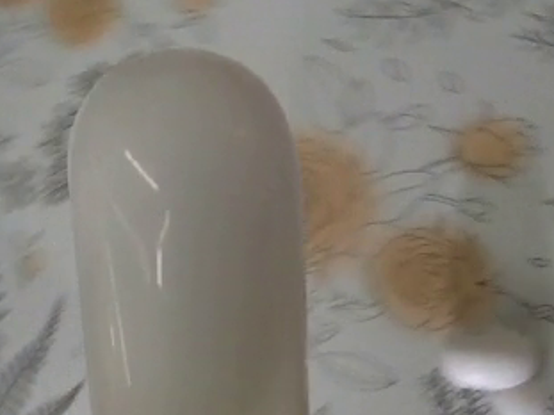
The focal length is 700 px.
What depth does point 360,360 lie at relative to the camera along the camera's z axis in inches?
7.55

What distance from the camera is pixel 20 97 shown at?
0.24m

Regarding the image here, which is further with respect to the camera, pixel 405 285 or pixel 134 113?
pixel 405 285

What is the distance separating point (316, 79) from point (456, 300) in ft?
0.24

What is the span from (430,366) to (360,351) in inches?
0.72

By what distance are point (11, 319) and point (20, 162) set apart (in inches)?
2.13

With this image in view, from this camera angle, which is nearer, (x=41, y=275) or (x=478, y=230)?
(x=478, y=230)

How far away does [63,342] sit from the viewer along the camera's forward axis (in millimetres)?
218

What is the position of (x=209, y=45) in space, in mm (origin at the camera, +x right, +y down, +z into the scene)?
(-22, -51, 220)

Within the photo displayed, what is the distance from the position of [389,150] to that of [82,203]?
0.15 m

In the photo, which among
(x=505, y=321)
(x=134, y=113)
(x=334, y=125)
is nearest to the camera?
(x=134, y=113)

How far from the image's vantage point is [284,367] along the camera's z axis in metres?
0.06

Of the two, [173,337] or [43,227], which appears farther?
[43,227]

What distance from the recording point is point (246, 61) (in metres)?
0.22

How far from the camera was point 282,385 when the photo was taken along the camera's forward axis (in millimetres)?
62

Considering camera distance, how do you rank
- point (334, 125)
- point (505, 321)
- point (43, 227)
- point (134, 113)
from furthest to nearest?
point (43, 227) > point (334, 125) > point (505, 321) > point (134, 113)

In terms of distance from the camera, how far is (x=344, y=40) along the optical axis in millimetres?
208

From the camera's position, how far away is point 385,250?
0.639 feet

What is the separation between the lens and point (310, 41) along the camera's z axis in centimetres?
21.1

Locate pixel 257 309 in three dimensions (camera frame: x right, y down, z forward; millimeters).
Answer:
(-2, 9, 59)

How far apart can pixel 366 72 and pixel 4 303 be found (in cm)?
13.9

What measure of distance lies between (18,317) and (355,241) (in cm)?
11.4

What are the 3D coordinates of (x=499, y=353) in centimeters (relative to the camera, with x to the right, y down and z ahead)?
(5.2, 3.5, 17.1)
